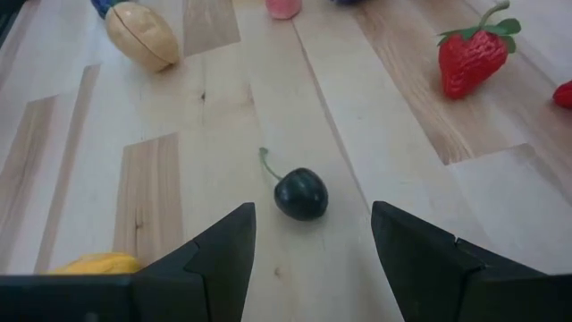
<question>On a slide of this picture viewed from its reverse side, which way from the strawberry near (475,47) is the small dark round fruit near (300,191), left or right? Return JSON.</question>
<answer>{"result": "right"}</answer>
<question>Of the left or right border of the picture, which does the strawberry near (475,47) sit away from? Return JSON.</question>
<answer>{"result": "left"}</answer>
